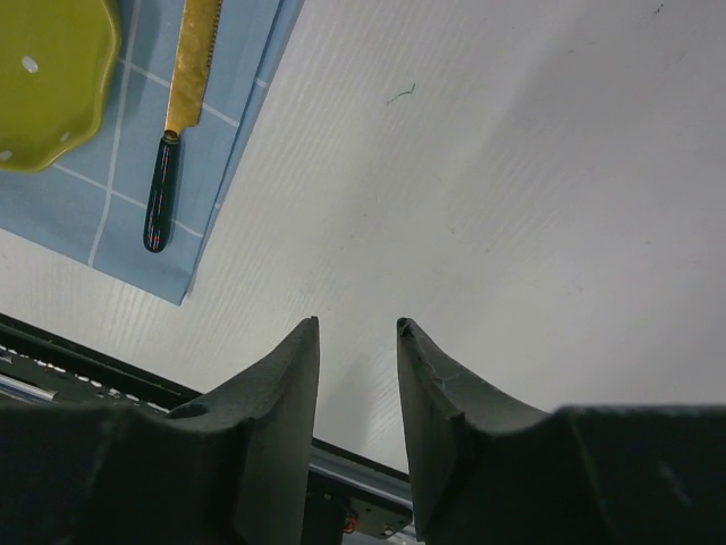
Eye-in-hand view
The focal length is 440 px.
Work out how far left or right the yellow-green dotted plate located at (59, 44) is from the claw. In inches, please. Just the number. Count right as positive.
-5.8
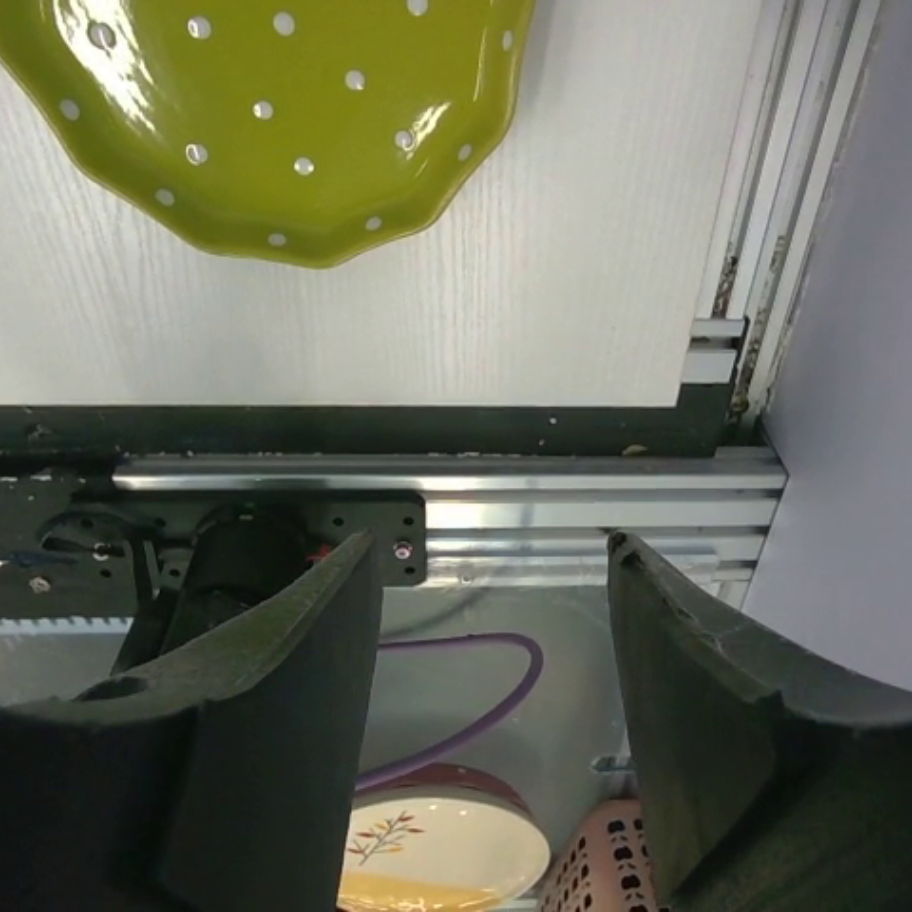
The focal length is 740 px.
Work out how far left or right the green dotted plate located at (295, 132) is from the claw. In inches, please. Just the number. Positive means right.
-3.2
